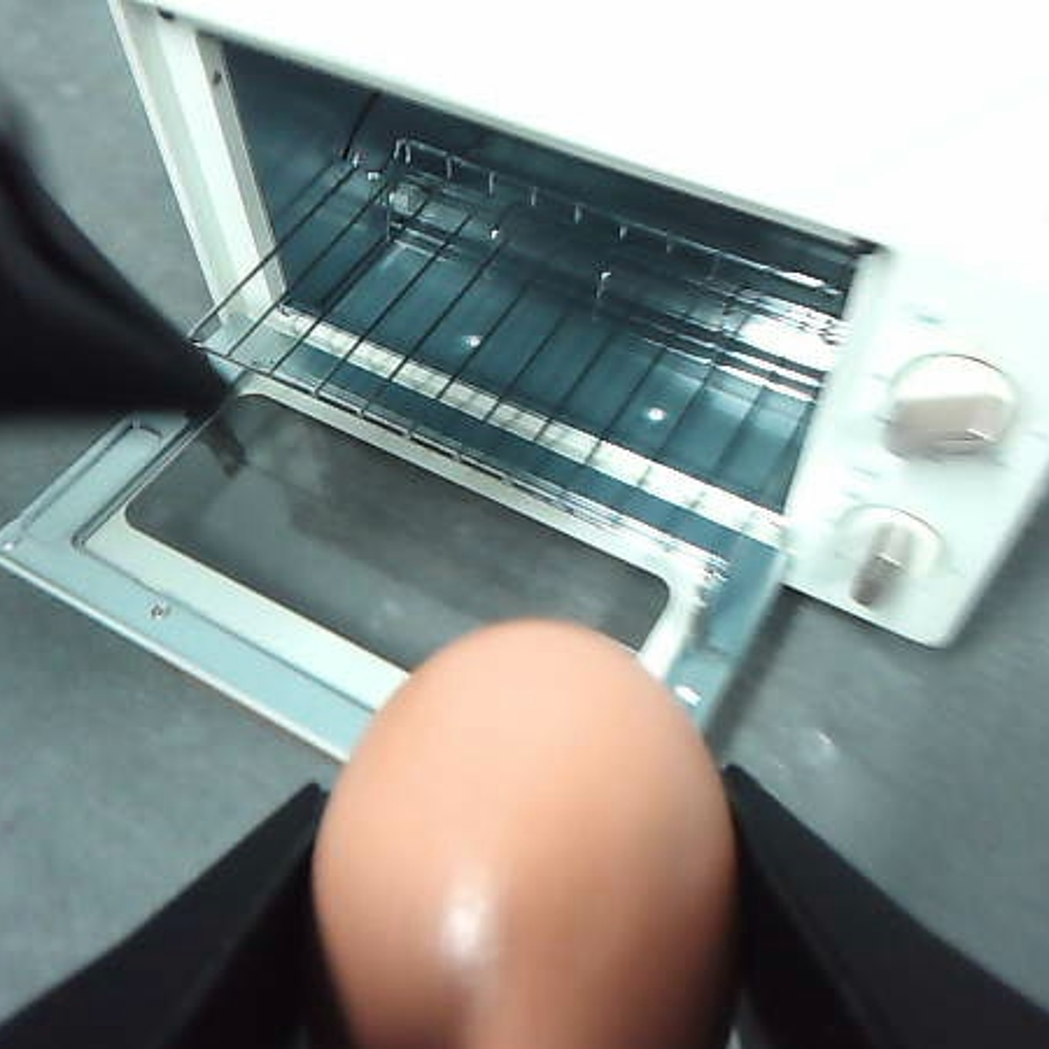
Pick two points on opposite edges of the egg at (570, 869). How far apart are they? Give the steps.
Physical size ≈ 4.0 cm
Edge pixels: (313, 869), (737, 869)
Size in the image = 737 − 313 = 424 px
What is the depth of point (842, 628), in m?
0.45
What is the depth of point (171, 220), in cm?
61.4
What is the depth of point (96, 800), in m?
0.41
